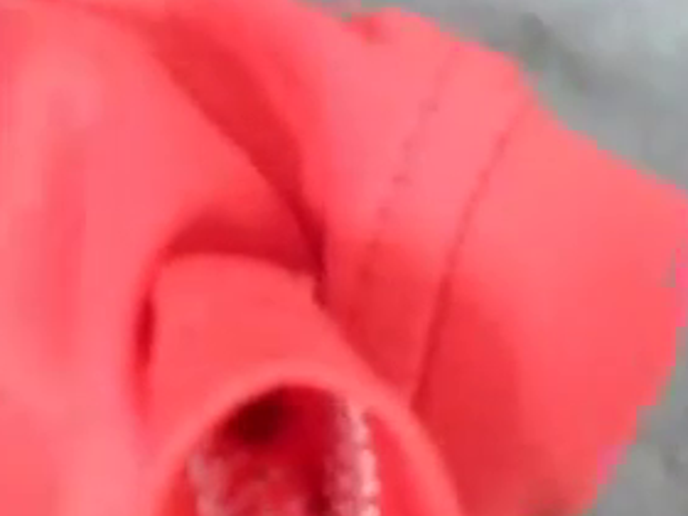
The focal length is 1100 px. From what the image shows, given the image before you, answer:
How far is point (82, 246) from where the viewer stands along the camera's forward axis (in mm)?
126

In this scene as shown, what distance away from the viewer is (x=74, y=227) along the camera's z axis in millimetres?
126

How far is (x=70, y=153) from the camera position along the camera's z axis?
0.409 feet

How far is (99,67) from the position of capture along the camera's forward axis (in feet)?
0.404

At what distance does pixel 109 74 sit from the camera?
123 millimetres

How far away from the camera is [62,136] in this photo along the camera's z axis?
0.124m

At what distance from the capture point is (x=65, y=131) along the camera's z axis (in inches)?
4.90
